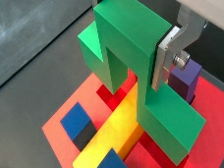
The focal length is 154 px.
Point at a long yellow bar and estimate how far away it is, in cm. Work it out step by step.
Pixel: (105, 146)
Edge pixels: (98, 129), (128, 150)
Size in pixels = √((128 - 98)² + (150 - 129)²) = 37 px
Real size ≈ 4.8 cm
Distance from the camera = focal length × real size / size in pixels = 154 × 4.8 / 37 = 20.0 cm
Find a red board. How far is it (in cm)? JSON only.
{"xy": [222, 126], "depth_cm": 21.3}
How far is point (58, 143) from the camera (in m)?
0.243
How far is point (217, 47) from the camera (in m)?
0.278
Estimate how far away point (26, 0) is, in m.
0.423
